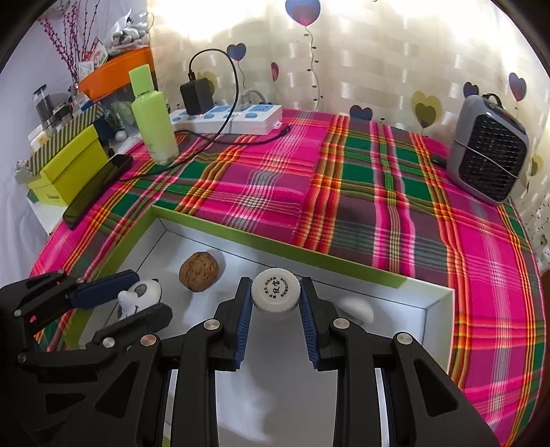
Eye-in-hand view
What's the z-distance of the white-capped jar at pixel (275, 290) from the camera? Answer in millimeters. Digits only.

108

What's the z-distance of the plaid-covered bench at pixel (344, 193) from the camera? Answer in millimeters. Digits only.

200

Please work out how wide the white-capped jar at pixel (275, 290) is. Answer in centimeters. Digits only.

2.6

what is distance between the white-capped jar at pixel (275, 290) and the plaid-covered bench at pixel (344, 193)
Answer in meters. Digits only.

0.134

